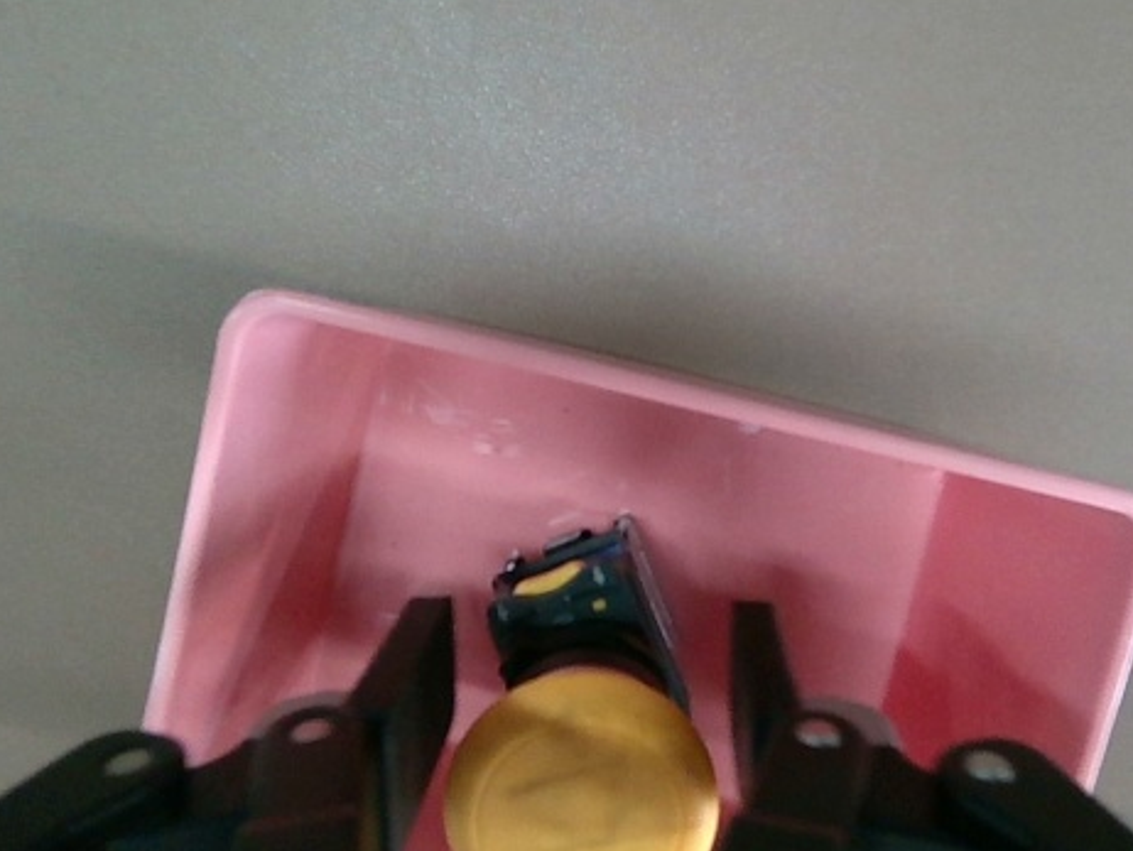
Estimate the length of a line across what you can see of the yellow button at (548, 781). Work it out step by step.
Actual size ≈ 3.7 cm
Edges: (450, 781), (714, 781)
Size in the image = 714 - 450 = 264 px
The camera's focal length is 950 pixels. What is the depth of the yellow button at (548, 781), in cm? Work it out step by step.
Depth = focal length · actual size / size in the image = 950 · 3.7 / 264 = 13.3 cm
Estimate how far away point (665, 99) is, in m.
0.203
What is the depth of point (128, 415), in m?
0.202
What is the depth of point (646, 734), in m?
0.133
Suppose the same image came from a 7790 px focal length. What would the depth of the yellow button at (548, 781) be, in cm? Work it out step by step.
Depth = focal length · actual size / size in the image = 7790 · 3.7 / 264 = 109.2 cm
